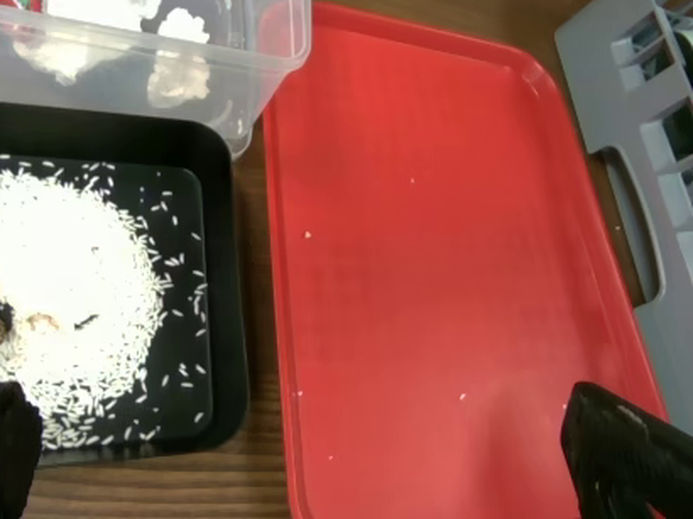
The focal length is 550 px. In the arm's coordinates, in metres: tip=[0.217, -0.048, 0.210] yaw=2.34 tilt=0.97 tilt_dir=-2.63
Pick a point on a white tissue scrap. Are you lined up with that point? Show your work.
White tissue scrap: at (183, 73)
Where the gripper would land if lowered straight down: (152, 463)
Gap right in the picture ≈ -0.016 m, ignoring height (the point only appears right of the landing spot because of the viewpoint)
Gap up in the picture ≈ 0.184 m
Picture right, in the arm's axes = (cos(yaw), sin(yaw)) = (cos(2.34), sin(2.34)) = (-0.696, 0.718)
Picture up, in the arm's axes = (-sin(yaw), cos(yaw)) = (-0.718, -0.696)
Move = gap right × picture right + gap up × picture up = -0.016 × (-0.696, 0.718) + 0.184 × (-0.718, -0.696) = (-0.121, -0.140) m
Target = tip + move = (0.217, -0.048) + (-0.121, -0.140) = (0.096, -0.188) m
Length of the move = √((-0.121)² + (-0.140)²) = 0.185 m
Lined up (within 0.02 m)? 0.185 ≥ 0.02, so no
